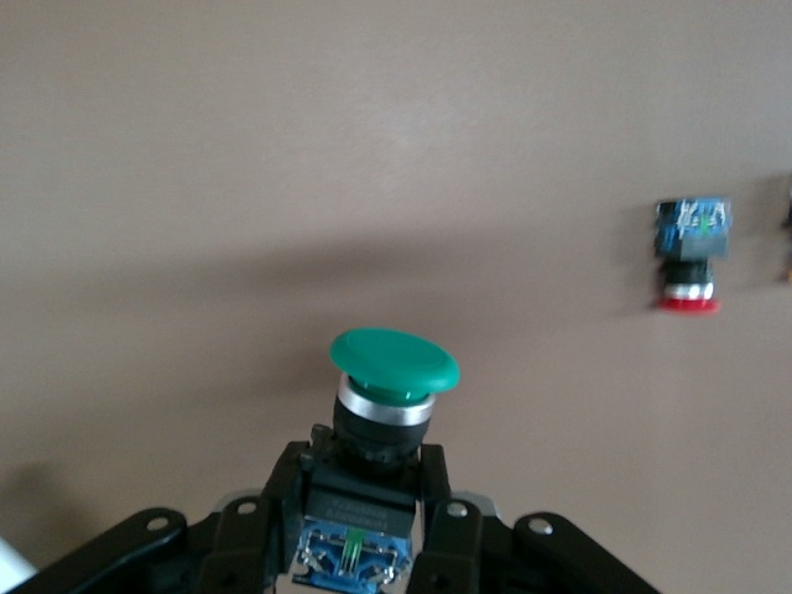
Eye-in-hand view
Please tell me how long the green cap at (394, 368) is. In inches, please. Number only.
1.5
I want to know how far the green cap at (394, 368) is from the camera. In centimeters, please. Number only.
13.5
